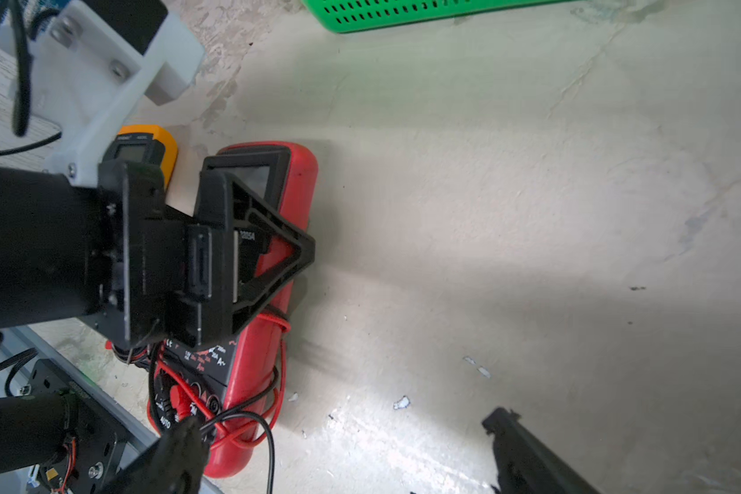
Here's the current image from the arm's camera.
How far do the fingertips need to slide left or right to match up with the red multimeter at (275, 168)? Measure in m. 0.046 to the left
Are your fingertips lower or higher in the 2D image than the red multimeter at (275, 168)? lower
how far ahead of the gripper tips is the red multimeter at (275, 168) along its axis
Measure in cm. 13.1
